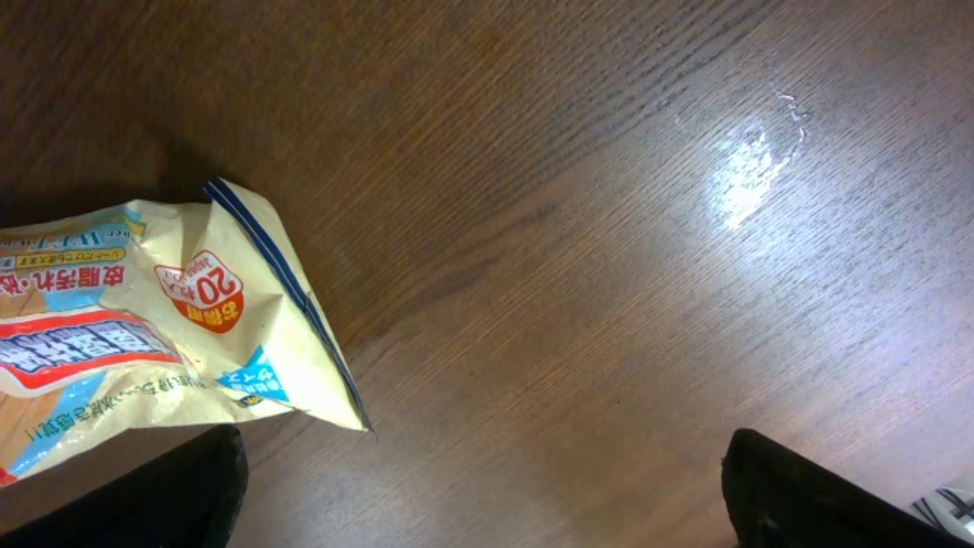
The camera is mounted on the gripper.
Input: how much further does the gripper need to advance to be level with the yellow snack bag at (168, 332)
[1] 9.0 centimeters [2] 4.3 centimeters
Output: 1
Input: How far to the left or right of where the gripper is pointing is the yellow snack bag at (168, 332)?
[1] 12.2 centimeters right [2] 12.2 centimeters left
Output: 2
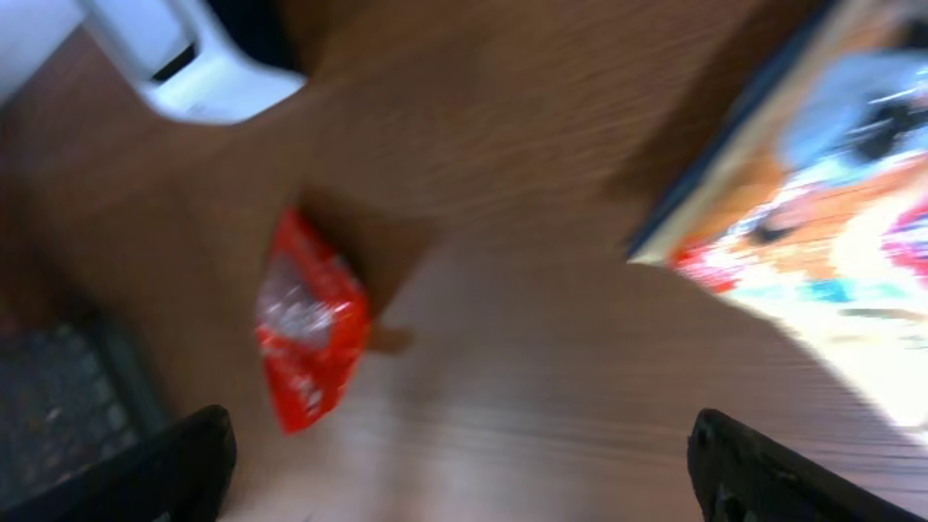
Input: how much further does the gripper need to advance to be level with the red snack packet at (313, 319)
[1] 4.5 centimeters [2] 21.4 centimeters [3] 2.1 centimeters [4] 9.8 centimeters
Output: 2
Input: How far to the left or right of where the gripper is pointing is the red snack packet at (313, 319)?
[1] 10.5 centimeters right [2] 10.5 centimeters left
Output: 2
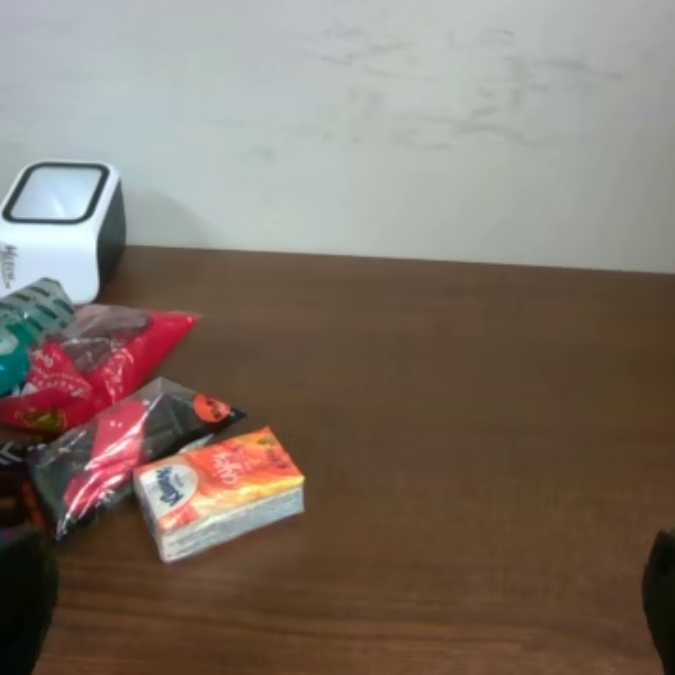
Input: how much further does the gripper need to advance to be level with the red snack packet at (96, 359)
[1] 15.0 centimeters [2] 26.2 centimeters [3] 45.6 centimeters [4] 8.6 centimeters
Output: 2
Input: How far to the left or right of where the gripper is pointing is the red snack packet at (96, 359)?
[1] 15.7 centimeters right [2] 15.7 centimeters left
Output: 2
